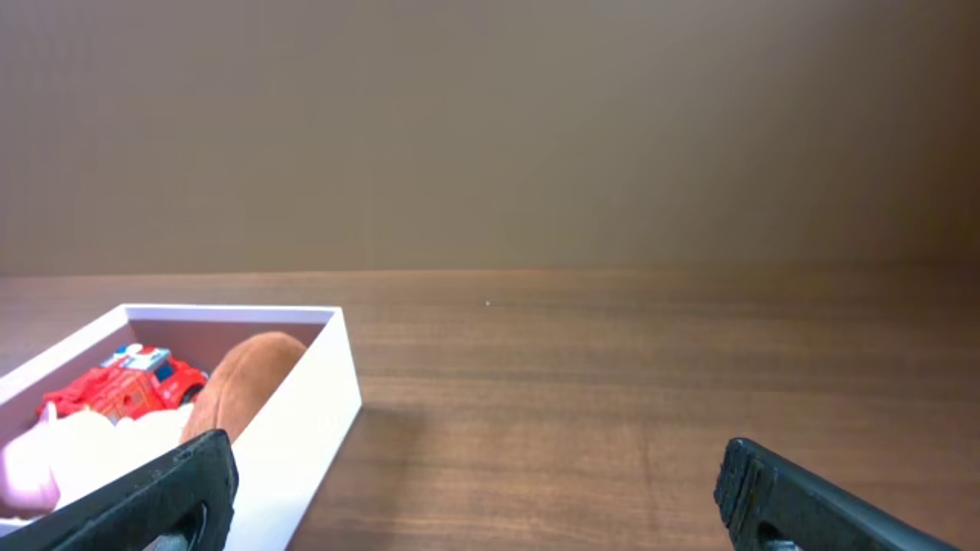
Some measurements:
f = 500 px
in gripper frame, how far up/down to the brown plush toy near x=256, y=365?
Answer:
Down: 11.2 cm
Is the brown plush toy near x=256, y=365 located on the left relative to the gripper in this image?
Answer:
Yes
